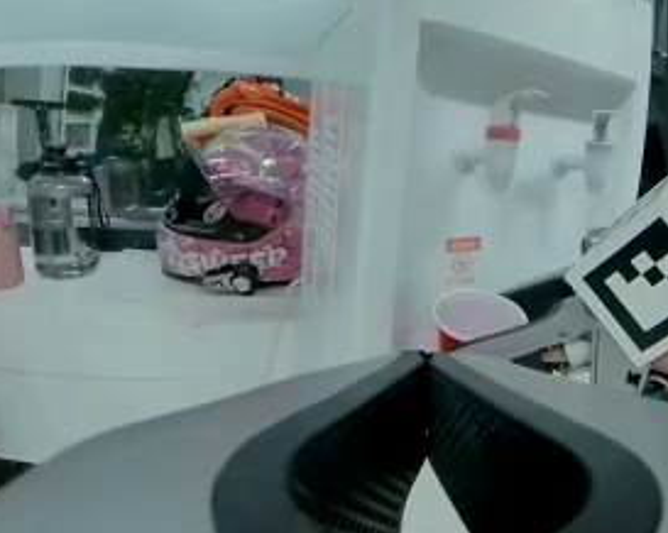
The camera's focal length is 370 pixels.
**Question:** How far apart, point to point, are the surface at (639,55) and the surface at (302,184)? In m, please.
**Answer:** 0.440 m

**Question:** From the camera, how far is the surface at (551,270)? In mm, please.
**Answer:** 296 mm

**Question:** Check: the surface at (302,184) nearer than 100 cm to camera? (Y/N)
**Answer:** Y

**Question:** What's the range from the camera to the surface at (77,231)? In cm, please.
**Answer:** 65.6 cm

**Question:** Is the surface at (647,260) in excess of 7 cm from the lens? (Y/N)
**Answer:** Y

